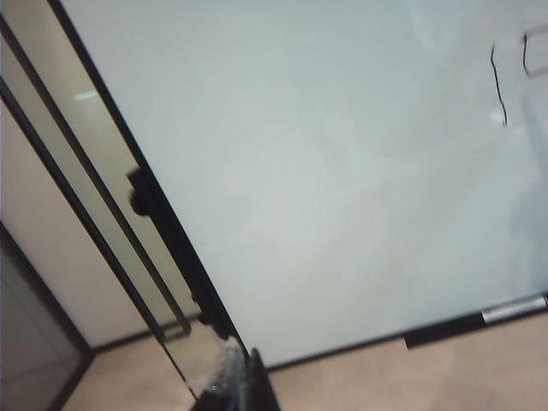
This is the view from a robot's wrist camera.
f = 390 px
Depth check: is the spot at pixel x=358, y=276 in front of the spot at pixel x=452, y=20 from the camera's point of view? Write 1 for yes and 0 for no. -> 0
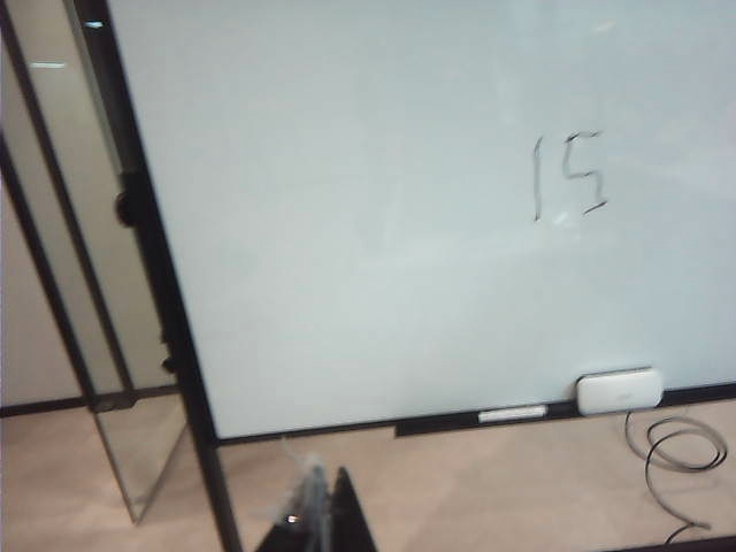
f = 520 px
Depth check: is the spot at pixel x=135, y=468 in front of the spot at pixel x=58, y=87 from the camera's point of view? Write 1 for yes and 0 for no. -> 0
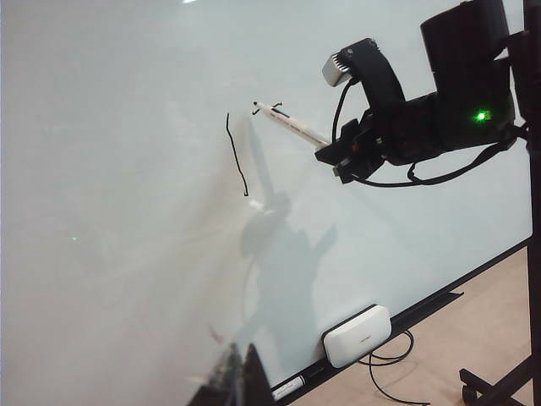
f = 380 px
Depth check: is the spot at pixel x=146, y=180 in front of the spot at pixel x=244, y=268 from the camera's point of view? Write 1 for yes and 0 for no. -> 1
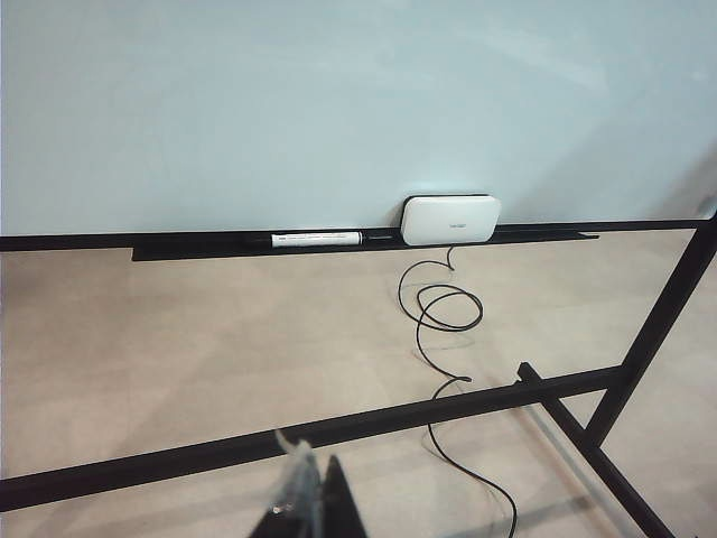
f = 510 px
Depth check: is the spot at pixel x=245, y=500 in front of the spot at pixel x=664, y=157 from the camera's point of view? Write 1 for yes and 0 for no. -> 0
